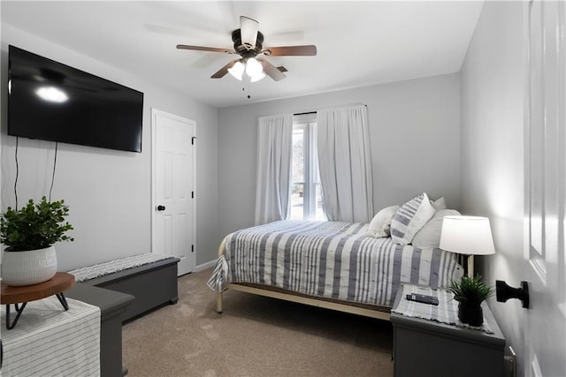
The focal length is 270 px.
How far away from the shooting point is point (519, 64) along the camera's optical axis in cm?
128

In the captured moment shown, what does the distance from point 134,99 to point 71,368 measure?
9.46ft

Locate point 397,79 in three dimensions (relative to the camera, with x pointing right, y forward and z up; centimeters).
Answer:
(145, 345, 138)

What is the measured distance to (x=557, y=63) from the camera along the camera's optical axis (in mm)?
489

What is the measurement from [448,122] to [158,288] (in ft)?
12.5

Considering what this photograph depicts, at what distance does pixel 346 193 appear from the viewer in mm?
3734

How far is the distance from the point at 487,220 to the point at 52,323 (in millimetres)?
2219

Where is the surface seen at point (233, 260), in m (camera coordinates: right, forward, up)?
(-0.51, 2.78, -0.73)

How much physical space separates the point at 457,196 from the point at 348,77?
1.97 metres

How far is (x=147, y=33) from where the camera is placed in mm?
2350

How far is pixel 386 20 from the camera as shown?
220cm

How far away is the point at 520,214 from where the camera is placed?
131cm

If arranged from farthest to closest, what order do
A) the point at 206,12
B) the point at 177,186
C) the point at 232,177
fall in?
1. the point at 232,177
2. the point at 177,186
3. the point at 206,12

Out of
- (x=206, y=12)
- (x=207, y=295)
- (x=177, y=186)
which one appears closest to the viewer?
(x=206, y=12)

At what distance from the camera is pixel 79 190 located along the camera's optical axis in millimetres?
2717

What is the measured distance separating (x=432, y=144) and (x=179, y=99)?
11.4 feet

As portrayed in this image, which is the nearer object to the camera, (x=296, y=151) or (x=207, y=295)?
(x=207, y=295)

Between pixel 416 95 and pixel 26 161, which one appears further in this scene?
pixel 416 95

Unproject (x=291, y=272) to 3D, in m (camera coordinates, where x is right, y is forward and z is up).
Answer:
(0.08, 2.50, -0.77)

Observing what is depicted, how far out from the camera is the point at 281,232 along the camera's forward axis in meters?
2.75

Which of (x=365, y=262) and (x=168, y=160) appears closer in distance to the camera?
(x=365, y=262)

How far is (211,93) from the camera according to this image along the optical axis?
3.92 meters

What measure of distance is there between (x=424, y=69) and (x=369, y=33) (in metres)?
1.15
